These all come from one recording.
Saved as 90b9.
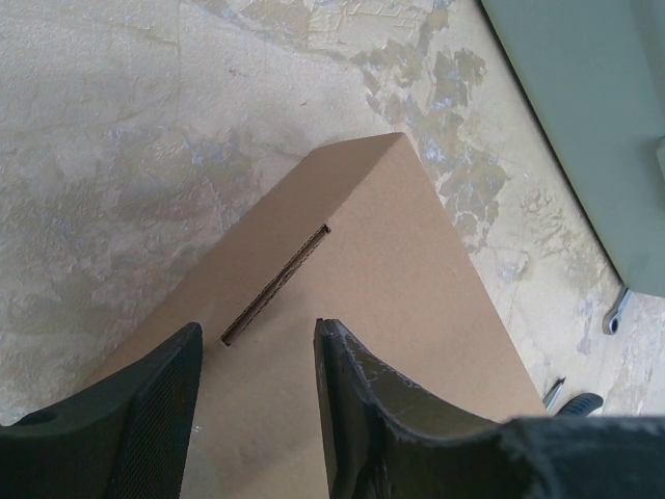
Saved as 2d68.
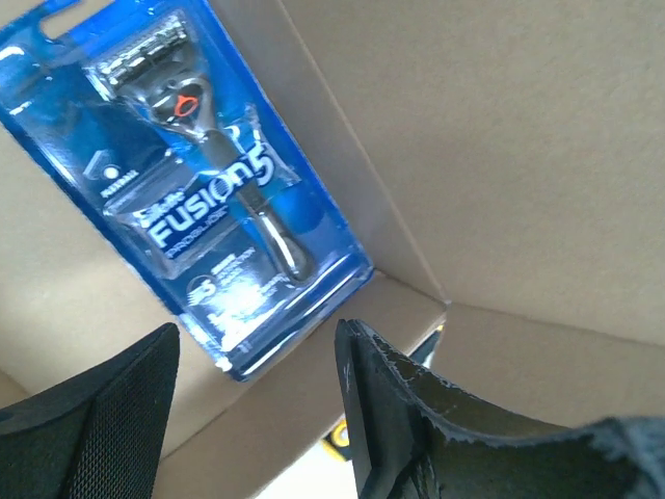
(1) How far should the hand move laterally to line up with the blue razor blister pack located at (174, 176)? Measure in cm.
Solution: left: 4.2 centimetres
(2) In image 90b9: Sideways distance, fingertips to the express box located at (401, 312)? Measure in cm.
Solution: right: 5.8 centimetres
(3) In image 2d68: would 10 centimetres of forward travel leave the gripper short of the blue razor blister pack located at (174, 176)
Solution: nope
